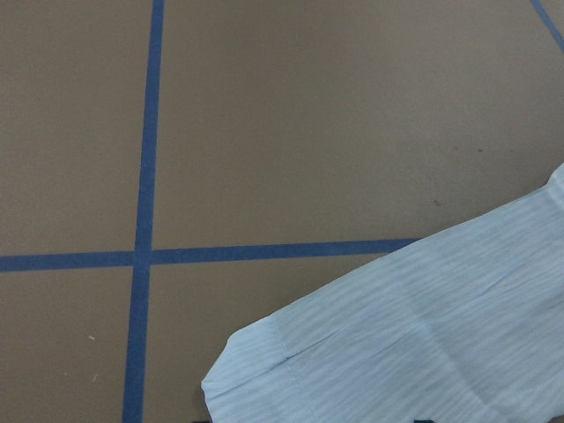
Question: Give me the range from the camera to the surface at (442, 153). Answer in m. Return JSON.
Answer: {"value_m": 0.325}

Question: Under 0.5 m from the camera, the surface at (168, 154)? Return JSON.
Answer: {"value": true}

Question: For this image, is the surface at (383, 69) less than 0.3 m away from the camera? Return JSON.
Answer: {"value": false}

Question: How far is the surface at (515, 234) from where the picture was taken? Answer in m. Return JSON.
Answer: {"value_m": 0.293}

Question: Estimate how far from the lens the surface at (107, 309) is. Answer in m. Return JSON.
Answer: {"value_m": 0.235}

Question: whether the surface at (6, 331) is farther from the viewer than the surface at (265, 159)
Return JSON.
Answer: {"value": false}

